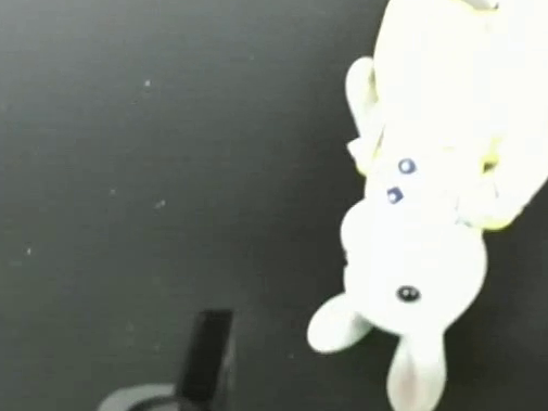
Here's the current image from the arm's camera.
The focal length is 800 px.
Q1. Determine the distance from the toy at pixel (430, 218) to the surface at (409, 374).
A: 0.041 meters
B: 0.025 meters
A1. A

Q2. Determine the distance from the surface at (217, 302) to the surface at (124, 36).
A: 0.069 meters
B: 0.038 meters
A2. A

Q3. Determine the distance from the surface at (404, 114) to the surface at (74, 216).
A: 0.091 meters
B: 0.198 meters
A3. A

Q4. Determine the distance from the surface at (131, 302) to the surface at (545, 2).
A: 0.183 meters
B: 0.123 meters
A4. B

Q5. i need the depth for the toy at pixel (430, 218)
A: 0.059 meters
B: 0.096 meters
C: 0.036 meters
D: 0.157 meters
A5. D

